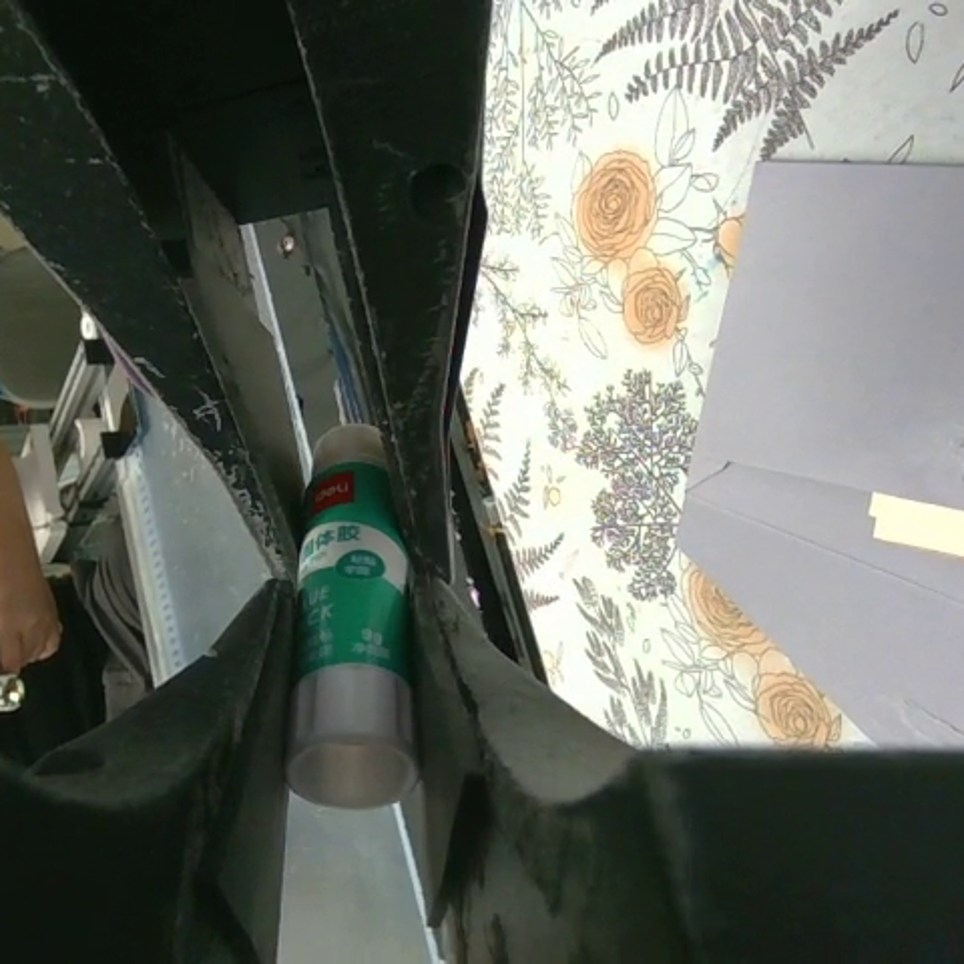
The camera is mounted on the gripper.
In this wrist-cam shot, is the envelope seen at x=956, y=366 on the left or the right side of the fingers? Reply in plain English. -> right
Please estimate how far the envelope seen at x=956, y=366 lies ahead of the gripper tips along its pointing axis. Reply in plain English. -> 9.0 cm more.
